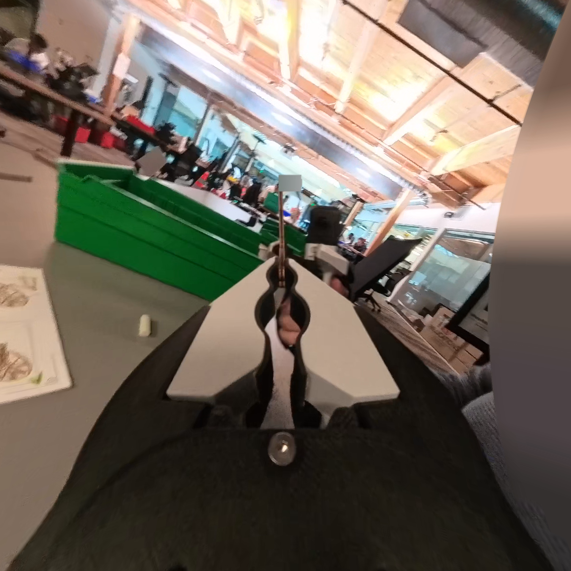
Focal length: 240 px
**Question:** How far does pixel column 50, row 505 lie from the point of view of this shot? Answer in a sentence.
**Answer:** Looking through the camera, pixel column 50, row 505 is about 12.2 centimeters away.

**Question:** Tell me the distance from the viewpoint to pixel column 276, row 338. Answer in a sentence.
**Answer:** From the viewpoint of this photo, pixel column 276, row 338 is 38.4 centimeters away.

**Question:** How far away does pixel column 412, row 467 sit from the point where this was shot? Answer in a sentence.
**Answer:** Along the camera's viewing axis, pixel column 412, row 467 is 4.7 centimeters out.

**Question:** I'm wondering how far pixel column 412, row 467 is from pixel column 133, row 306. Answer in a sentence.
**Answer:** The vector from pixel column 133, row 306 to pixel column 412, row 467 has a length of 30.9 centimeters.

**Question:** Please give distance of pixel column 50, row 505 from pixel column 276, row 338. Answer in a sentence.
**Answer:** Going straight from pixel column 50, row 505 to pixel column 276, row 338 covers 28.3 centimeters.

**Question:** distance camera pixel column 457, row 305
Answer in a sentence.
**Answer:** In camera coordinates, pixel column 457, row 305 has a depth of 473.2 centimeters.

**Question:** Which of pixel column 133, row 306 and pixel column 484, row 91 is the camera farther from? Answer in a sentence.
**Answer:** Ranking pixel column 133, row 306 and pixel column 484, row 91 by depth, the farther comes out as pixel column 484, row 91.

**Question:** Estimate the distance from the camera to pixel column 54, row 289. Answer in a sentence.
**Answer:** Pixel column 54, row 289 has a depth from the camera of 24.2 centimeters.

